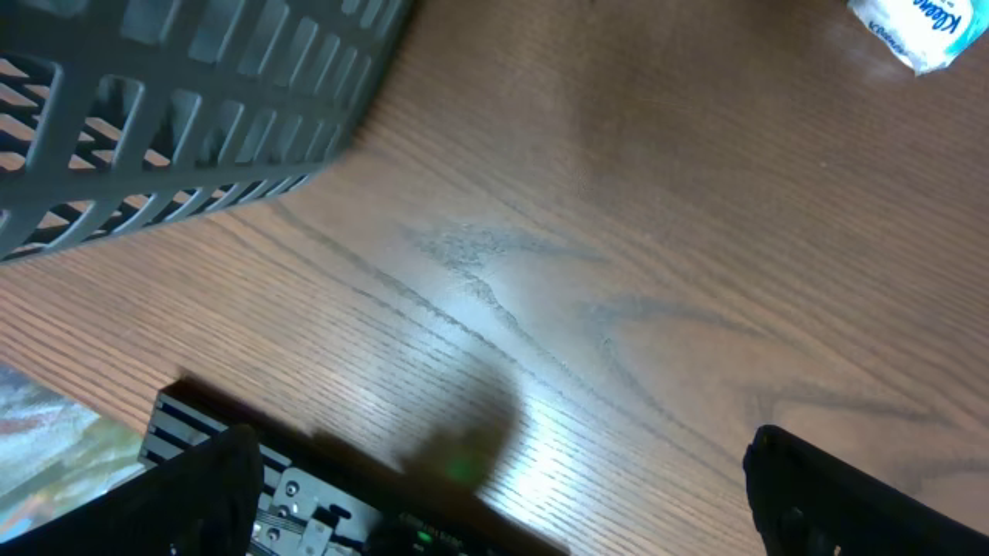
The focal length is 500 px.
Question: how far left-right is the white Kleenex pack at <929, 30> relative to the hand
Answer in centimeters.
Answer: Right by 20.2 cm.

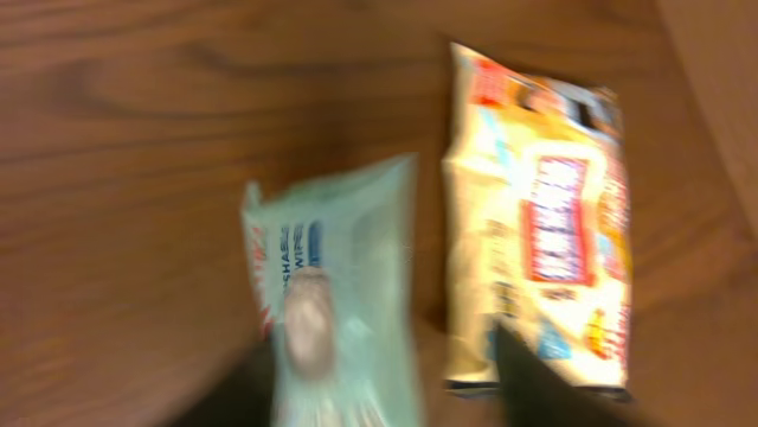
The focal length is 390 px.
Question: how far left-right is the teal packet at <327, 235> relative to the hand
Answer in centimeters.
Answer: Left by 3.1 cm.

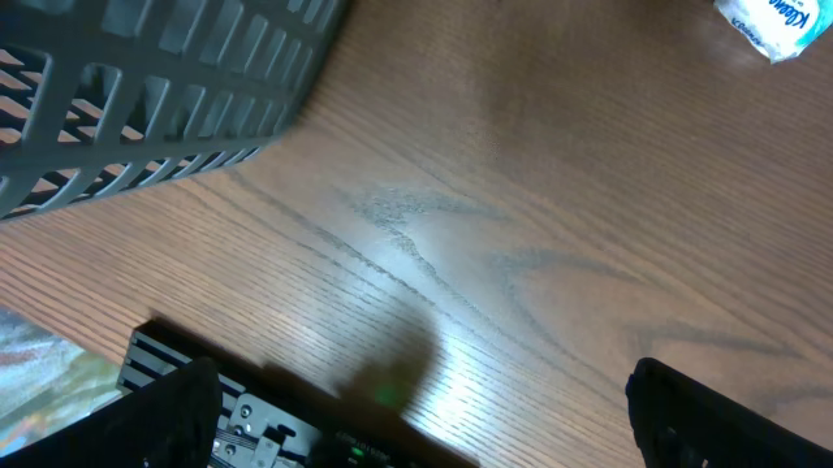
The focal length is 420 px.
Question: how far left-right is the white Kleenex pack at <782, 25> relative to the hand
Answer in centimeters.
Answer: Right by 20.2 cm.

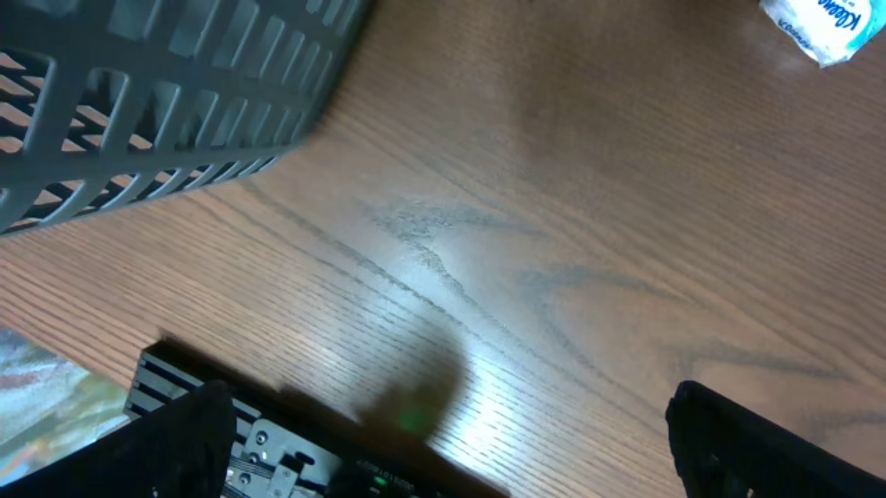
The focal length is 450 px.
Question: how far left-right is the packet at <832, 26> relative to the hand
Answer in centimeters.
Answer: Right by 20.2 cm.

